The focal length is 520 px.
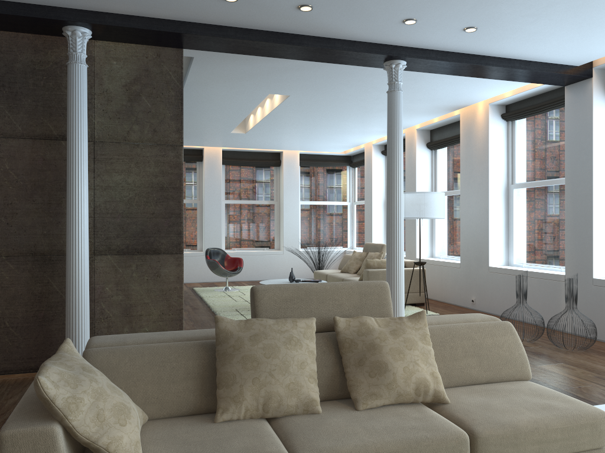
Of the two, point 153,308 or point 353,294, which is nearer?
point 353,294

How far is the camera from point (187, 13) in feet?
14.0

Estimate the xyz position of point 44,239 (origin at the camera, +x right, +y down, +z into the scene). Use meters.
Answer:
(-2.23, 0.11, 4.51)

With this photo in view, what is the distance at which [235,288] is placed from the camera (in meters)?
10.3

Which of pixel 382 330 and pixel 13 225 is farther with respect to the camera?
pixel 13 225

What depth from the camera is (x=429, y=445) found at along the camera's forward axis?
7.10 feet

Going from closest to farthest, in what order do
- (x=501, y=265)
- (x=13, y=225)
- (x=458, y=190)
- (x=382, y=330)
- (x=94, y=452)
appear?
(x=94, y=452), (x=382, y=330), (x=13, y=225), (x=501, y=265), (x=458, y=190)

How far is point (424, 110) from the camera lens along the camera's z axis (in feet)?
25.9

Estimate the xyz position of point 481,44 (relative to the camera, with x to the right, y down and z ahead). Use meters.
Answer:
(1.72, -1.75, 5.02)

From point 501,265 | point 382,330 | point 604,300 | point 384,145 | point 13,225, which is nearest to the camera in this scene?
point 382,330

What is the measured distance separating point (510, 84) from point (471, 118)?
1.45 m

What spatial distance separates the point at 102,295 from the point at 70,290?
1.27 feet

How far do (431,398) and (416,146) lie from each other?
741cm

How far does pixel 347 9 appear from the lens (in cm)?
420

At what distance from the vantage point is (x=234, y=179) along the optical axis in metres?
12.2

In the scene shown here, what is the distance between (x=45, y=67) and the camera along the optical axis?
4514 mm

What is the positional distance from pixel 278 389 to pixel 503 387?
49.3 inches

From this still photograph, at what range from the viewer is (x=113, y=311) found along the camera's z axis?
4.68 metres

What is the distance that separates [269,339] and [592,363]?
12.1ft

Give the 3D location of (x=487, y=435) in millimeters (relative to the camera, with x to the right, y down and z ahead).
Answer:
(796, 900, 2251)

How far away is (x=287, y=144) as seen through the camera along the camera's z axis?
1120 cm

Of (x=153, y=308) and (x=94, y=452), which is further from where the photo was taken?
(x=153, y=308)

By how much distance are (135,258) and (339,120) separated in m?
4.84
